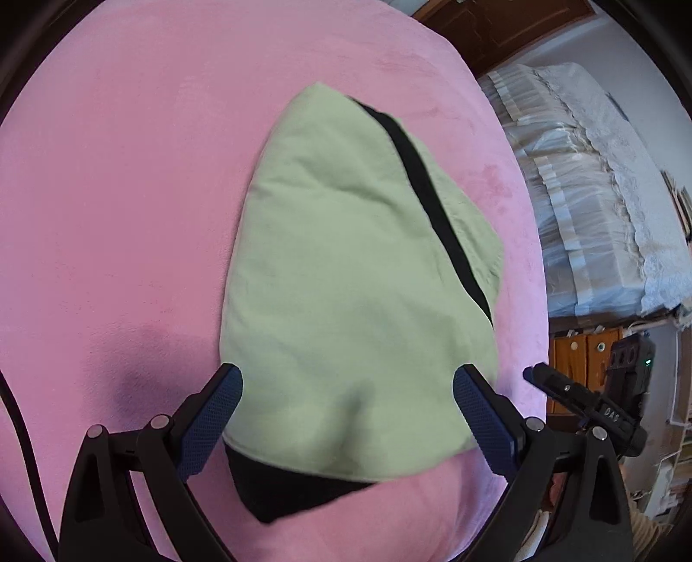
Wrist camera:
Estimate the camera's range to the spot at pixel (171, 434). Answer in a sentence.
The z-distance from the camera to the spot at pixel (171, 434) is 60 mm.
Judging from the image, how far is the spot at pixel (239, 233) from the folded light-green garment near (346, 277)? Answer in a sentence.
Going straight from the spot at pixel (239, 233) to the folded light-green garment near (346, 277) covers 77 mm.
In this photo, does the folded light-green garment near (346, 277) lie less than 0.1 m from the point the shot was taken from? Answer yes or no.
No.
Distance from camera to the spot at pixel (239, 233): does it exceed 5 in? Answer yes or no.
Yes.
